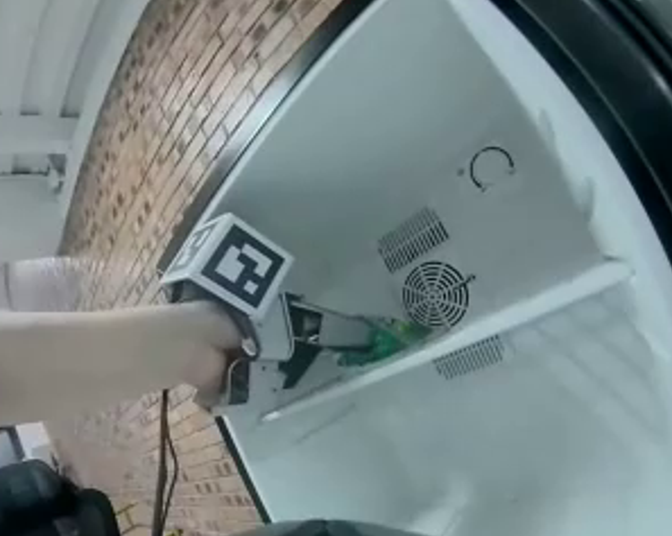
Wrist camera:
Of the pair pixel (175, 530) and pixel (390, 186), the one farther out is pixel (175, 530).
Of pixel (112, 206) and pixel (437, 412), the camera is farther from pixel (112, 206).
Measured from the camera, pixel (431, 163) is 37.0cm away.
Comparing pixel (354, 326) and pixel (100, 478), the smaller distance from the camera belongs to pixel (354, 326).
